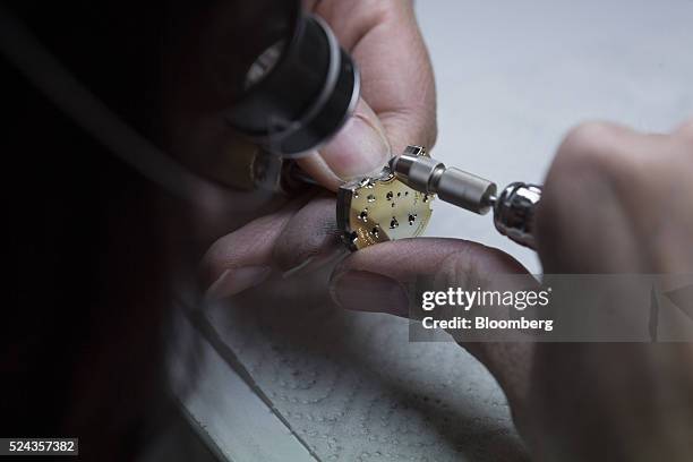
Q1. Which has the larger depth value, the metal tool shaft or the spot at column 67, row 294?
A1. The metal tool shaft.

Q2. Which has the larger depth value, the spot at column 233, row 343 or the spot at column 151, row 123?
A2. The spot at column 233, row 343.

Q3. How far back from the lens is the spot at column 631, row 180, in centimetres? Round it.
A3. About 24 centimetres.

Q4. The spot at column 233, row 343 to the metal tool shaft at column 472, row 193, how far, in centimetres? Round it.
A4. About 10 centimetres.

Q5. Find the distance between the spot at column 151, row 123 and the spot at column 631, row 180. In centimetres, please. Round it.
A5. About 10 centimetres.

